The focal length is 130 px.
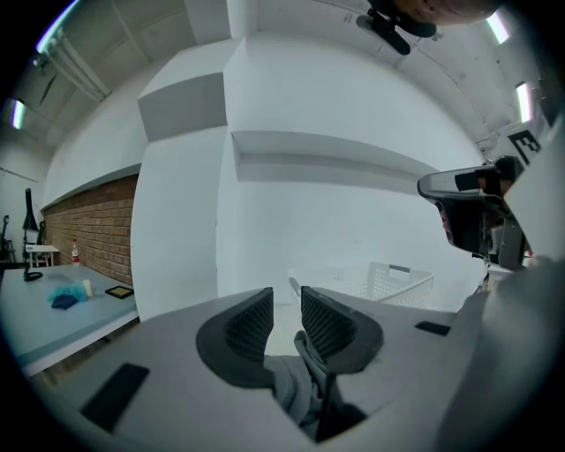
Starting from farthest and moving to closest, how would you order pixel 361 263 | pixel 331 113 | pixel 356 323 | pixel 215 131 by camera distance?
pixel 361 263
pixel 331 113
pixel 215 131
pixel 356 323

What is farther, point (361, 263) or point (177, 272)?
point (361, 263)

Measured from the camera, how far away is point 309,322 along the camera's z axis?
9.4cm

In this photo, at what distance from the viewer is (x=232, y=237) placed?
0.514 meters

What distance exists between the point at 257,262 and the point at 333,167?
23.02 inches

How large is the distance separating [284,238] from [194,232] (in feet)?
1.138

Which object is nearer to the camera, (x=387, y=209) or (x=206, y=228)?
(x=206, y=228)

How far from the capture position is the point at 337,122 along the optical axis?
481 millimetres

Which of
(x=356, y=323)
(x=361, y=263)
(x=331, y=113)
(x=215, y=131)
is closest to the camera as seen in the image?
(x=356, y=323)

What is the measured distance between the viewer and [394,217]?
637mm

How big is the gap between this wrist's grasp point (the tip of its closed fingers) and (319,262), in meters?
0.502

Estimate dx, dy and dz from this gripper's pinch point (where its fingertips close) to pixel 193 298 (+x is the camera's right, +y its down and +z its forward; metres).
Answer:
(-0.292, 0.183, 0.228)

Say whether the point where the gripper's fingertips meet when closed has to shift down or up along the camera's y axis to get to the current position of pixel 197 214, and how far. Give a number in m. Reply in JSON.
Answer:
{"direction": "up", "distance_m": 0.083}

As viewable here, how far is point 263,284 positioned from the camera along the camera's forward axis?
54.4 cm

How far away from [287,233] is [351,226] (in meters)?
0.316

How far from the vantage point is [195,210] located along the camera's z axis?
368 mm

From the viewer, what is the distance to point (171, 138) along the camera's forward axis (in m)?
0.386

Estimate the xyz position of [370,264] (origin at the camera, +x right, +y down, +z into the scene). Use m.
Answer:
(0.324, 0.153, 0.439)

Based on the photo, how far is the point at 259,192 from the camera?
577 mm

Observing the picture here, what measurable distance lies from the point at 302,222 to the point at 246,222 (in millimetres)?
242

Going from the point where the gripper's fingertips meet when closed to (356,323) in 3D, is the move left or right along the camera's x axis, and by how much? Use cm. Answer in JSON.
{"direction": "right", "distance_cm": 2.8}

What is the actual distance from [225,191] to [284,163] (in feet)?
1.034

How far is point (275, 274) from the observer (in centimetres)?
55.3

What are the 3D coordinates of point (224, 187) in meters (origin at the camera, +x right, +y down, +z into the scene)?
(-0.204, -0.124, 0.425)

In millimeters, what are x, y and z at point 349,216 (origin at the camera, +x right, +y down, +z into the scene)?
(314, -34, 607)

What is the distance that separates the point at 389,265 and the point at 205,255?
58.9 centimetres
